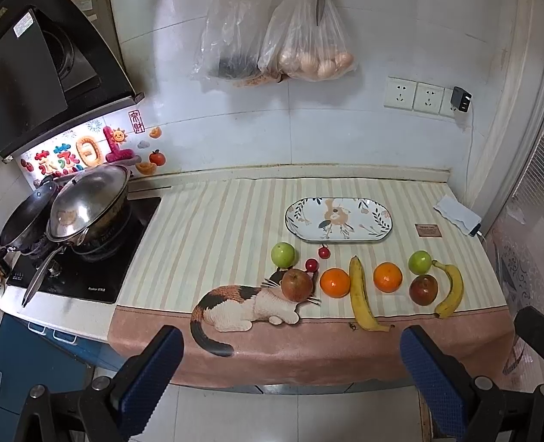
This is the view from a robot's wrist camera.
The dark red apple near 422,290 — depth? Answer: 47.1 centimeters
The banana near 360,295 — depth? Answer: 49.5 centimeters
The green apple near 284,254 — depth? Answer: 57.0 centimeters
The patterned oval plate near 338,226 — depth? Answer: 67.4 centimeters
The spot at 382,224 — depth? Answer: 65.5 centimeters
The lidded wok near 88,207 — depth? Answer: 59.4 centimeters
